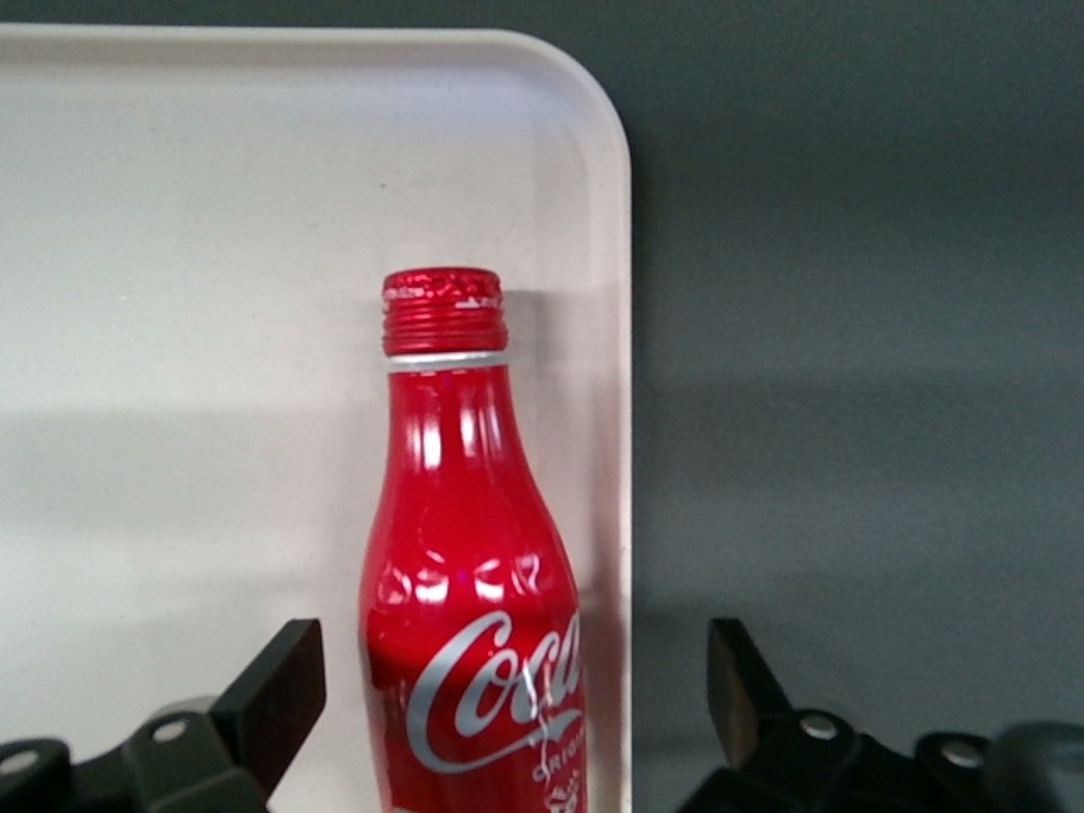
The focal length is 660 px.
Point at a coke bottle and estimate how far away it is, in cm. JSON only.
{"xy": [466, 576], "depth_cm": 13.7}
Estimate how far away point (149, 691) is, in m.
0.181
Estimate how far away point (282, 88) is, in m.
0.173
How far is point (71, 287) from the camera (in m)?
0.173
